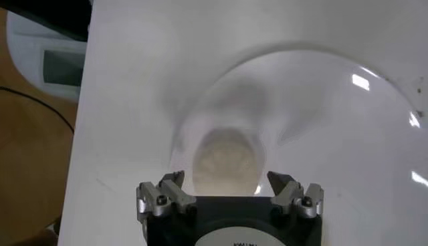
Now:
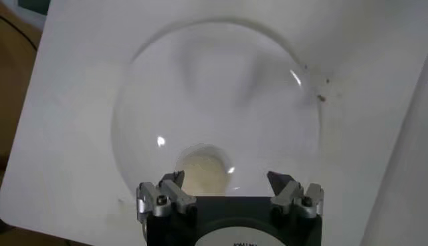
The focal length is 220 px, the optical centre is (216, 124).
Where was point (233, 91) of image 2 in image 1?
[306, 128]
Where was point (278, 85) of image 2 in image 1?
[360, 109]
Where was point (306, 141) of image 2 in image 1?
[415, 171]
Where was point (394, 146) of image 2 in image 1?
out of view
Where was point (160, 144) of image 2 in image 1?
hidden
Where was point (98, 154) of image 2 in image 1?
hidden
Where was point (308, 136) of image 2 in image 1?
[416, 164]
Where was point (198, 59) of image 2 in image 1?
[258, 99]
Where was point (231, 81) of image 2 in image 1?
[302, 116]
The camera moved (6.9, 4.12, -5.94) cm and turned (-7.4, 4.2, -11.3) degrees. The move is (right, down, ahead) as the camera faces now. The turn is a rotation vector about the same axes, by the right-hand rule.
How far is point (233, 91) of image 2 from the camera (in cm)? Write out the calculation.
Match in image 1: (306, 128)
Lens distortion: small
Corrected for the turn = (306, 128) rotated by (7.4, -4.2, 11.3) degrees = (288, 116)
Disparity in x = 288 - 233 = 55 px
Pixels from centre = 288 - 216 = 72 px
Depth = (focal length · move right - pixels from centre · move ahead) / disparity = (220 · 6.9 - 72 · (-5.94)) / 55 = (1518 - (-427.68)) / 55 = 1945.68 / 55 = 35.4 cm
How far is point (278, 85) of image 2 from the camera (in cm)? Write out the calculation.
Match in image 1: (360, 109)
Lens distortion: small
Corrected for the turn = (360, 109) rotated by (7.4, -4.2, 11.3) degrees = (342, 108)
Disparity in x = 342 - 278 = 64 px
Pixels from centre = 342 - 216 = 126 px
Depth = (focal length · move right - pixels from centre · move ahead) / disparity = (220 · 6.9 - 126 · (-5.94)) / 64 = (1518 - (-748.44)) / 64 = 2266.44 / 64 = 35.4 cm
